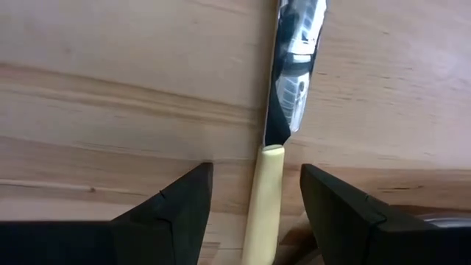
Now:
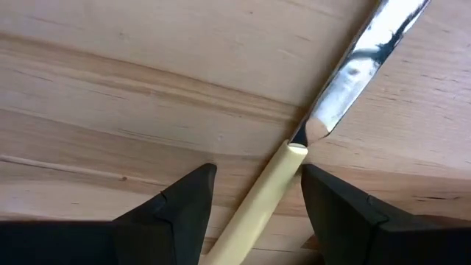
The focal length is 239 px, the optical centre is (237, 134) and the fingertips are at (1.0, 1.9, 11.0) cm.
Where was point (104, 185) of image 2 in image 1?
[71, 198]
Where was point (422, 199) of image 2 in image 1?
[387, 190]
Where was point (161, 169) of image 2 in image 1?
[132, 178]
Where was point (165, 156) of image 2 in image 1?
[133, 164]
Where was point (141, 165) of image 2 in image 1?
[109, 175]
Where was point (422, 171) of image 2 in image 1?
[383, 164]
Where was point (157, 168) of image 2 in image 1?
[127, 178]
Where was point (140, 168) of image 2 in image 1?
[109, 179]
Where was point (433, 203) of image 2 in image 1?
[399, 193]
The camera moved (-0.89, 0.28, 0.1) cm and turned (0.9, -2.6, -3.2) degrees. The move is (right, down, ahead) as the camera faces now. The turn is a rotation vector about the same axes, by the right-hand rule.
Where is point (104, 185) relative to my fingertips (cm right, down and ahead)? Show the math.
In image 1: (71, 198)
Lens distortion: small
Corrected for the turn = (71, 198) rotated by (-0.9, 2.6, 3.2) degrees = (83, 191)
Shift in x = 83 - 104 = -21 px
Pixels from centre = 83 - 237 = -154 px
Depth = (focal length * move right - pixels from centre * move ahead) / shift = (239 * (-0.89) - (-154) * 0.1) / (-21) = (-212.71 - (-15.4)) / (-21) = -197.31 / (-21) = 9.4 cm
Right of the camera = (x - centre x) * depth / focal length = (104 - 237) * 9.4 / 239 = -5.2 cm
Down from the camera = (y - centre y) * depth / focal length = (185 - 134) * 9.4 / 239 = 2.0 cm
From the fingertips = (right, down, depth) - fingertips = (-5.2, 2.0, 9.4) - (1.0, 1.9, 11.0) = (-6.2, 0.1, -1.6) cm
Would closing now pinch that exact spot? no
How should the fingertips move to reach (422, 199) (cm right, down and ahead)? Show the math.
In image 1: (387, 190)
Lens distortion: small
Corrected for the turn = (387, 190) rotated by (-0.9, 2.6, 3.2) degrees = (400, 205)
Shift in x = 400 - 422 = -22 px
Pixels from centre = 400 - 237 = 163 px
Depth = (focal length * move right - pixels from centre * move ahead) / shift = (239 * (-0.89) - 163 * 0.1) / (-22) = (-212.71 - 16.3) / (-22) = -229.01 / (-22) = 10.4 cm
Right of the camera ≈ 8.2 cm
Down from the camera ≈ 2.8 cm
From the fingertips = (right, down, depth) - fingertips = (8.2, 2.8, 10.4) - (1.0, 1.9, 11.0) = (7.2, 0.9, -0.6) cm
Would closing now pinch that exact spot? no
